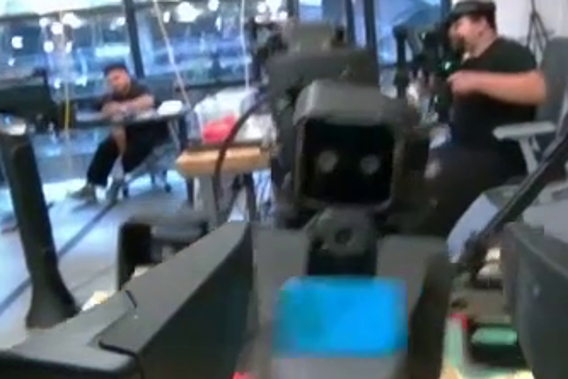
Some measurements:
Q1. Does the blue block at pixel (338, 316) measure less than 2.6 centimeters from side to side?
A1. yes

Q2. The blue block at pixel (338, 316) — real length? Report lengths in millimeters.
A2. It comes to about 26 millimeters.

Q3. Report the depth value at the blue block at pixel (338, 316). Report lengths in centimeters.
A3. The depth is 10.8 centimeters.

